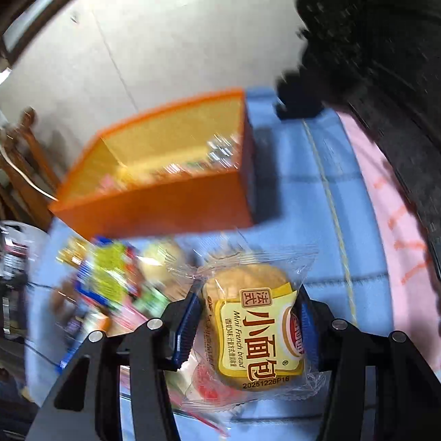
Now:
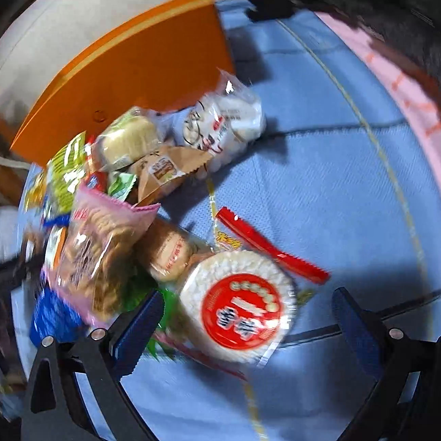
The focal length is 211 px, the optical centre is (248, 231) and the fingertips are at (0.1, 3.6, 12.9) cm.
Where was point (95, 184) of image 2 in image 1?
[133, 291]
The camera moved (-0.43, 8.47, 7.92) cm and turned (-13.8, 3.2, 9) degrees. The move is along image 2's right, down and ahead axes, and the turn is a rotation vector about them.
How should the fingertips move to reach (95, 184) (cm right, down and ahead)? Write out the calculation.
Match in image 1: (133, 291)
Lens distortion: too large to triangulate
Depth by eye ≈ 15.4 cm
Right of the camera ≈ -14.2 cm
Down from the camera ≈ -4.3 cm
From the fingertips = (right, down, depth) - fingertips = (-14.2, -4.3, 15.4) - (0.1, 3.6, 12.9) = (-14.3, -7.9, 2.5) cm
Between the fingers? no
